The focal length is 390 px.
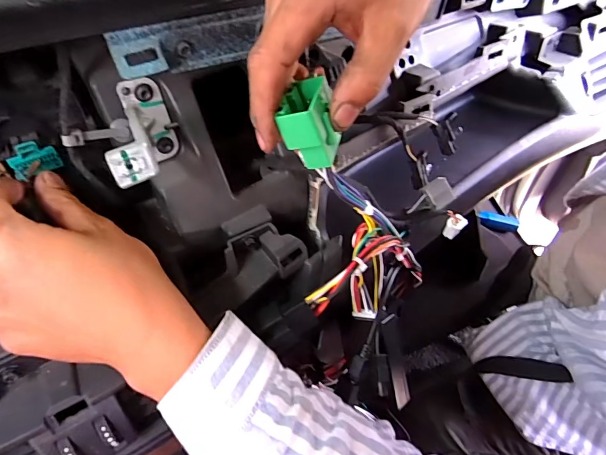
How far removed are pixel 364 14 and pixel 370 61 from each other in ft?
0.078

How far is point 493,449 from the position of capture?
528 millimetres

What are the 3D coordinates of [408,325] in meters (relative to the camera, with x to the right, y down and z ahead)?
(0.165, 0.154, 0.619)

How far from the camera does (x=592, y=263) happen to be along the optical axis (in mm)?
332

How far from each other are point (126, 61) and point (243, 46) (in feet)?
0.257

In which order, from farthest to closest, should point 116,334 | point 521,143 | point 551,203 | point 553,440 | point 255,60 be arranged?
point 551,203, point 553,440, point 521,143, point 116,334, point 255,60

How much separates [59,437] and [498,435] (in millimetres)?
520

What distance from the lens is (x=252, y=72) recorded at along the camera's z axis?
0.641 feet

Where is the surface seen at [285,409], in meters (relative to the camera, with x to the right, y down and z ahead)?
(-0.010, 0.103, 0.225)

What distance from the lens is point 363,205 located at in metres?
0.270

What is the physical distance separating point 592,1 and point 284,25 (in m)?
0.423

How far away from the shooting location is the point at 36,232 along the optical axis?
0.669ft

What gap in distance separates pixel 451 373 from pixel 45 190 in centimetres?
60.6

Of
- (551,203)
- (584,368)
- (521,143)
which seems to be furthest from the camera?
(551,203)

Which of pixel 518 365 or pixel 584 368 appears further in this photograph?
pixel 518 365

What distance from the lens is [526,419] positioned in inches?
18.75

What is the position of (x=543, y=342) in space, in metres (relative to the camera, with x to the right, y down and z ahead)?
(0.286, 0.136, 0.469)

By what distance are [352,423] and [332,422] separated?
13 mm

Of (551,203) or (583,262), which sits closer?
(583,262)

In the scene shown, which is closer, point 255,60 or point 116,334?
point 255,60

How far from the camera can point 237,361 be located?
22.3 centimetres

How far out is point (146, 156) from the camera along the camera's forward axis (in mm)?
222

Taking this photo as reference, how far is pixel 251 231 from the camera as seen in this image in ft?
0.951
